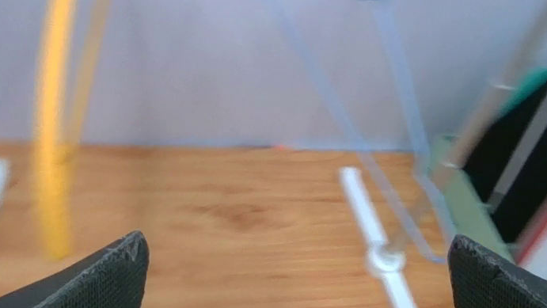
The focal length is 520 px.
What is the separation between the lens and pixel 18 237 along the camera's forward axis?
717 millimetres

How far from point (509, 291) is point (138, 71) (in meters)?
0.73

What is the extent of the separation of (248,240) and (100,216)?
0.22 meters

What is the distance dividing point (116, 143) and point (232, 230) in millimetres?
248

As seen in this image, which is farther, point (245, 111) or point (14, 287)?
point (245, 111)

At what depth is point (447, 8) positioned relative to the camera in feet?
2.62

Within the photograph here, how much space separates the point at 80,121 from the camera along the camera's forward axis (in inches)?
31.61

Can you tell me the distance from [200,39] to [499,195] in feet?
1.71

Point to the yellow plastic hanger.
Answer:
(58, 105)

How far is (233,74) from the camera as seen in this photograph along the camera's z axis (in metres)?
0.81

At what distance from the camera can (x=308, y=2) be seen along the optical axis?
2.441ft

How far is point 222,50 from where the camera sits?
777mm

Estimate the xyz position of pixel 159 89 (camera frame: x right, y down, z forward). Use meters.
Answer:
(-0.174, -0.098, 0.807)

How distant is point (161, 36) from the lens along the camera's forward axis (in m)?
0.74

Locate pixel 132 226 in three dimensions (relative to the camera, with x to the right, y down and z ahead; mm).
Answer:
(-207, 108, 766)

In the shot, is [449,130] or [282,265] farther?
[449,130]

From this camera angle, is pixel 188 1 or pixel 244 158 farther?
pixel 244 158

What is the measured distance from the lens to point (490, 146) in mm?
815
